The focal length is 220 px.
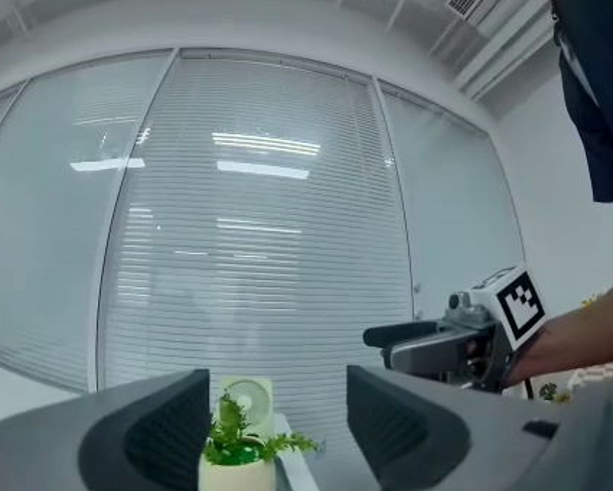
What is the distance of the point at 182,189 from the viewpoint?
2.045 feet

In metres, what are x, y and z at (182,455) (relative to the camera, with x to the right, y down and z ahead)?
(-0.043, 0.076, 0.050)

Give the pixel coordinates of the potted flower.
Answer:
(238, 474)

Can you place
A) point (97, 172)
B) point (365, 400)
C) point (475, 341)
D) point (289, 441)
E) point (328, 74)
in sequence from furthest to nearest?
point (328, 74)
point (97, 172)
point (289, 441)
point (475, 341)
point (365, 400)

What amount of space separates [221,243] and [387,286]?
21.63 inches

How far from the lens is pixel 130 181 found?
57.6 centimetres

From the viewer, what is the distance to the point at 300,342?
1.926 ft

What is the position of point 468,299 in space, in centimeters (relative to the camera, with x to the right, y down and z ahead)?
(18.0, 5.6, 21.0)

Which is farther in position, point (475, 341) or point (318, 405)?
point (318, 405)

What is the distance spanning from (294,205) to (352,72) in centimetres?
87.4

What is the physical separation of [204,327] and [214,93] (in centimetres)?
90.1

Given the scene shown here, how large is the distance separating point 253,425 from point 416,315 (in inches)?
23.60

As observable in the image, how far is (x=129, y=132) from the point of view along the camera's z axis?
0.607 meters

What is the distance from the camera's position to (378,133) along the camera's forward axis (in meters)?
0.906

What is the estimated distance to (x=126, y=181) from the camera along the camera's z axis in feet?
1.873

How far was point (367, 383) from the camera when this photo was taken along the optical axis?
0.241 feet

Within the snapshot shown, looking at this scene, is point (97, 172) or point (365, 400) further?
point (97, 172)

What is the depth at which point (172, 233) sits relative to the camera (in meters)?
0.584
